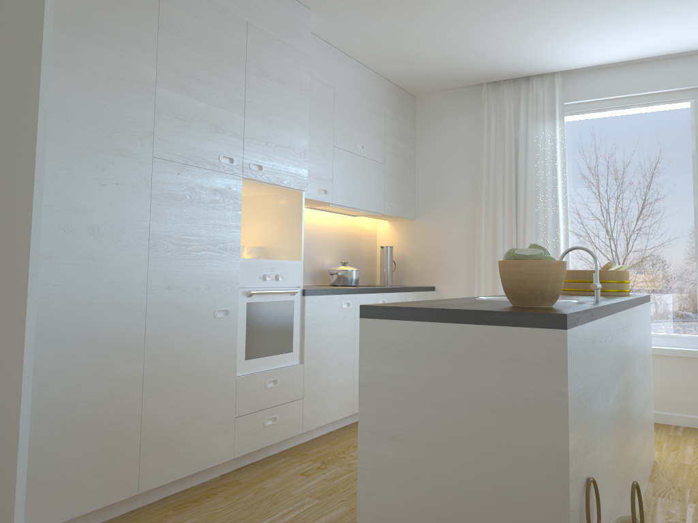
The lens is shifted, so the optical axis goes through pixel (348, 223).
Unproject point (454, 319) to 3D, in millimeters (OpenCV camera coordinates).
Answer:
(291, 266, 1665)

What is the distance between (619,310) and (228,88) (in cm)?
212

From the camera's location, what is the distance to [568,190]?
16.2ft

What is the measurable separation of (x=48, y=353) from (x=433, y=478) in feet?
4.85

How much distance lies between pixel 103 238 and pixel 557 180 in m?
3.59

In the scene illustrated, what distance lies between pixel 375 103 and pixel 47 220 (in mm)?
3153

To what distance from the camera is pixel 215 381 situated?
2.97m

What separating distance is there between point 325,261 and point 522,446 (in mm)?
3457

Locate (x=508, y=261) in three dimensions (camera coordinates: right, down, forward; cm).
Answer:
(49, 11, 184)

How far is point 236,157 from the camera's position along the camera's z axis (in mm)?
3156

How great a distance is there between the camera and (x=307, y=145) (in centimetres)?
373

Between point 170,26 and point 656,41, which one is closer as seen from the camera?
point 170,26

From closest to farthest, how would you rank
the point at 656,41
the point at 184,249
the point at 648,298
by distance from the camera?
the point at 184,249
the point at 648,298
the point at 656,41

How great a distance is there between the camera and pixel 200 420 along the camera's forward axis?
2877 mm

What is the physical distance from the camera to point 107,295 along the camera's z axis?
8.06 ft

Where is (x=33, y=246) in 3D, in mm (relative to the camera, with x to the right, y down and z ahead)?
(-627, 45, 1197)

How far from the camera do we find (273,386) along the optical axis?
336 centimetres

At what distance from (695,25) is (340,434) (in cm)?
355

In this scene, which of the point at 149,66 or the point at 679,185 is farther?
the point at 679,185

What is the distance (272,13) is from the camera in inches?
136

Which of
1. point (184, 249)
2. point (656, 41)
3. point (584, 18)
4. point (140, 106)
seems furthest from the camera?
point (656, 41)

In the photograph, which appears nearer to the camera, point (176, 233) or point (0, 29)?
point (0, 29)

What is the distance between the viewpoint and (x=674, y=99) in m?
4.56
